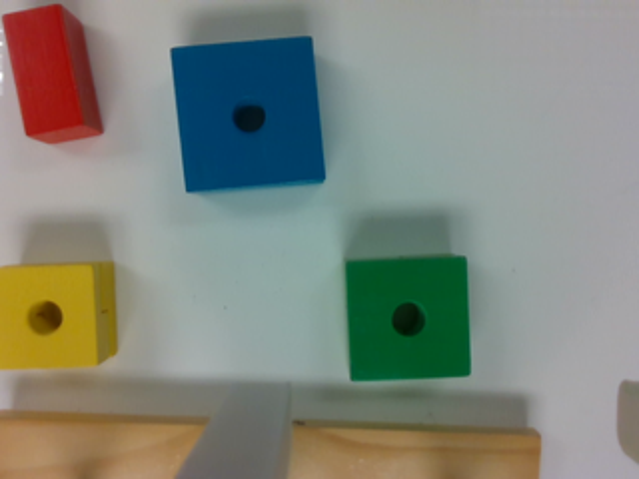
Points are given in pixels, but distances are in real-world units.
- Euclidean distance the point at (610,260) to the point at (198,74): 0.236 m
- lens-to-point at (510,364) distance: 0.334 m
- the point at (236,348) distance from the point at (466,146): 0.165 m
- the point at (466,146) camera distance: 0.330 m
- the point at (198,74) depth (from camera): 0.299 m
- the point at (342,54) camera range: 0.328 m
- the point at (342,54) to the point at (510,364) dist: 0.190 m
